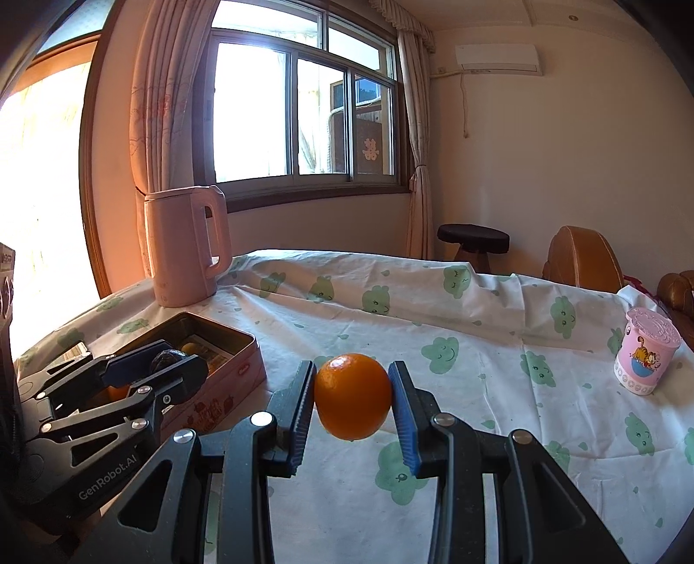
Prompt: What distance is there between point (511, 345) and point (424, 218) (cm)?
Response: 212.8 centimetres

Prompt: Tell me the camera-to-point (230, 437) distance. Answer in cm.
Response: 6.7 centimetres

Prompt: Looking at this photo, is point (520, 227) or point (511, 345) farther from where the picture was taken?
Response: point (520, 227)

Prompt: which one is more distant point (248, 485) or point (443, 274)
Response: point (443, 274)

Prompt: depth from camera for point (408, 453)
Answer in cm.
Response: 7.2 centimetres

